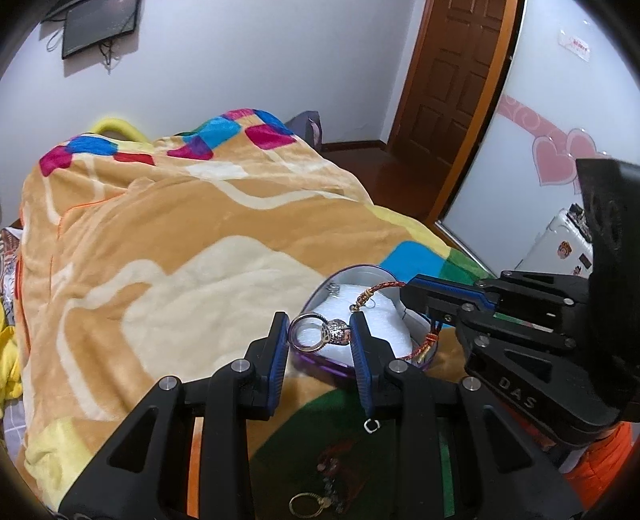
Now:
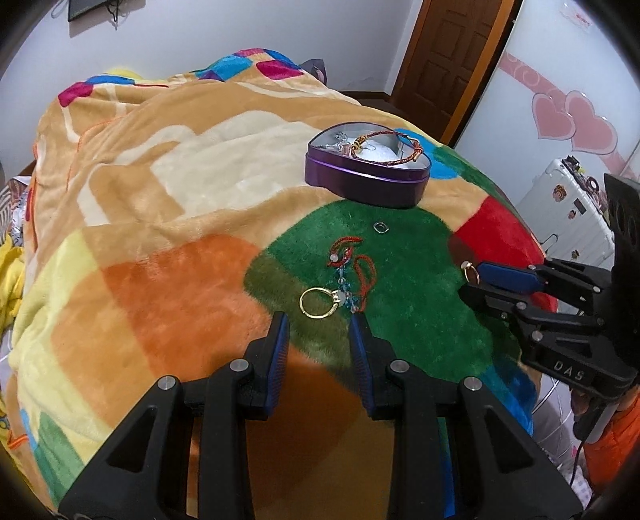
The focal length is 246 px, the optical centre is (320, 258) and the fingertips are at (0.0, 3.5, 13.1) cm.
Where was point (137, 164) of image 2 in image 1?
[108, 310]
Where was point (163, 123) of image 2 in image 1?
[130, 254]
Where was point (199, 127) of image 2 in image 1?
[170, 263]
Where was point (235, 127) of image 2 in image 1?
[209, 267]
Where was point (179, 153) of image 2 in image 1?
[151, 301]
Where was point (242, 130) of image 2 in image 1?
[218, 270]
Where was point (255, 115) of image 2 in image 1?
[232, 243]
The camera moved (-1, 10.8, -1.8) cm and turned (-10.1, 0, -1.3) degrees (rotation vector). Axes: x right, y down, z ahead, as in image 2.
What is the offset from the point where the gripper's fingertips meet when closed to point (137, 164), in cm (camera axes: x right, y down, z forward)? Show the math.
Match in image 1: (108, 310)
Lens distortion: too large to triangulate
Estimated depth ~ 17.5 cm
Right of the camera ~ -17.7 cm
Down from the camera ~ -9.0 cm
Offset = (right, down, depth) - fingertips = (-17.7, -9.0, 17.5) - (0.0, 3.5, 13.1) = (-17.7, -12.5, 4.4) cm
Is that point where the fingertips would close? no
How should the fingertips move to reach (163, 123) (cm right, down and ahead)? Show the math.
Match in image 1: (130, 254)
Lens distortion: too large to triangulate
Estimated depth ~ 20.1 cm
Right of the camera ~ -17.4 cm
Down from the camera ~ -14.9 cm
Offset = (right, down, depth) - fingertips = (-17.4, -14.9, 20.1) - (0.0, 3.5, 13.1) = (-17.4, -18.4, 7.0) cm
Is that point where the fingertips would close? no
